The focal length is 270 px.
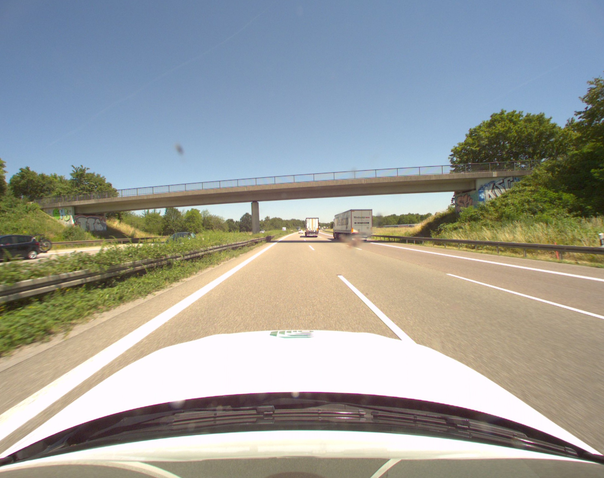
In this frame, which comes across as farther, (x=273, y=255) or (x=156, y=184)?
(x=156, y=184)

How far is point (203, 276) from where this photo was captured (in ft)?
29.3

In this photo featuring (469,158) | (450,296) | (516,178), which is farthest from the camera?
(469,158)

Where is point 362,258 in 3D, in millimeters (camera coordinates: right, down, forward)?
(3207, 999, 14809)

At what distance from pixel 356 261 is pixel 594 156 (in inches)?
1113

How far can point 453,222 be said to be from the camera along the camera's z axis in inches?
1252

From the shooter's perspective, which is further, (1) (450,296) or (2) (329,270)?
(2) (329,270)

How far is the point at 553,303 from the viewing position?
228 inches

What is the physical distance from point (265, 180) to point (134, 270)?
86.3 feet

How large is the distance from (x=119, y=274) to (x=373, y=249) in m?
16.9

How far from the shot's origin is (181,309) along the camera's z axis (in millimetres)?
5117

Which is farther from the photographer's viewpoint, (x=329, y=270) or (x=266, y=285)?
(x=329, y=270)

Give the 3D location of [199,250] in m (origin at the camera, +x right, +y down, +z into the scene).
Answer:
(-4.62, 0.49, 11.88)

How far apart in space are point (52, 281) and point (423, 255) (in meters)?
16.4

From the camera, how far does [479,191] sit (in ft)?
99.2

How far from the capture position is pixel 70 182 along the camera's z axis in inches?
1781

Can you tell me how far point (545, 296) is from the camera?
6.33 meters

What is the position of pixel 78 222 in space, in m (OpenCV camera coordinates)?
(-32.60, -2.37, 37.34)

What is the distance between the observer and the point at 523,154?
3766 cm

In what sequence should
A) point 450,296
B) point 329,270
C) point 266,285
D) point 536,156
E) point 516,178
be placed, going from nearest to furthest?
point 450,296, point 266,285, point 329,270, point 516,178, point 536,156

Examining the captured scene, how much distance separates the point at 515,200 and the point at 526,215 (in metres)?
2.14

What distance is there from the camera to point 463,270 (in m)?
10.2

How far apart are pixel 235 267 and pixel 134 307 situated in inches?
237
